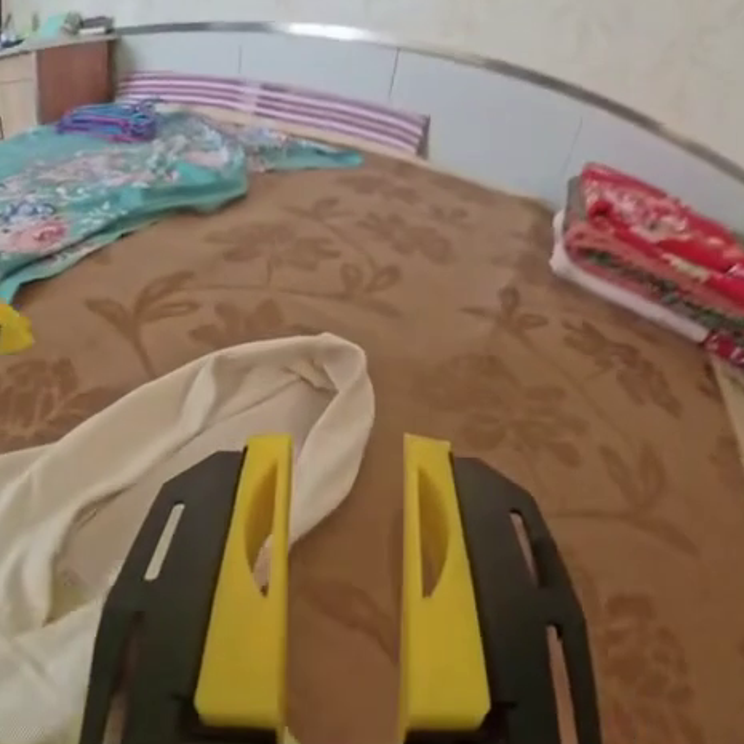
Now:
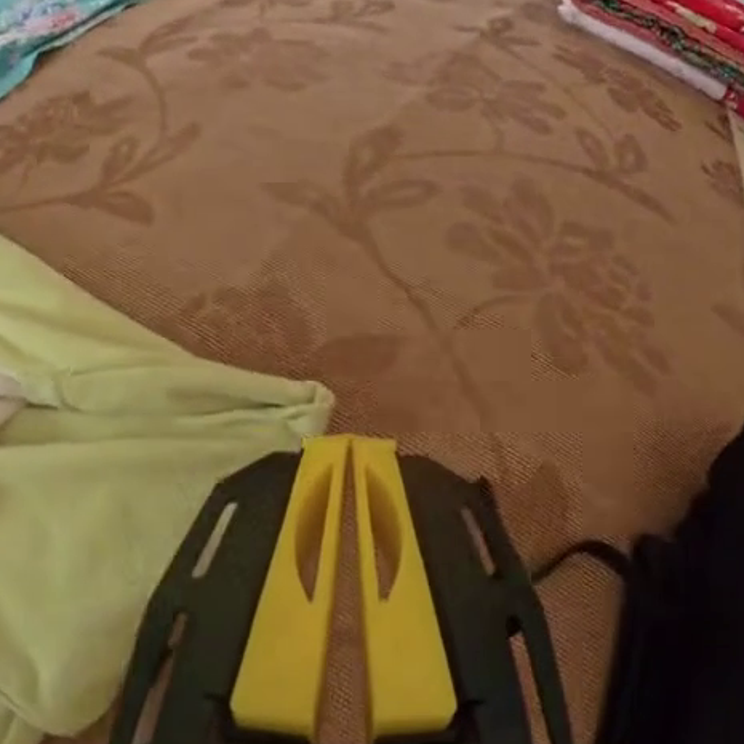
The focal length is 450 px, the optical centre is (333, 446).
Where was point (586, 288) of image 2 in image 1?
[634, 681]
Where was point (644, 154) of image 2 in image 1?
[661, 466]
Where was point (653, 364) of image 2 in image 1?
[690, 741]
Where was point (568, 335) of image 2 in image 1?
out of view
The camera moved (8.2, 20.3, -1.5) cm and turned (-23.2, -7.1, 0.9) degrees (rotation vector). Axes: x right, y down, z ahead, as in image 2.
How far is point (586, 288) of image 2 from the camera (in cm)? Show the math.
In image 1: (634, 681)
Lens distortion: too large to triangulate
Estimated depth ≈ 34.0 cm
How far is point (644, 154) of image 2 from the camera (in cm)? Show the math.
In image 1: (661, 466)
Lens distortion: too large to triangulate
Estimated depth ≈ 41.8 cm
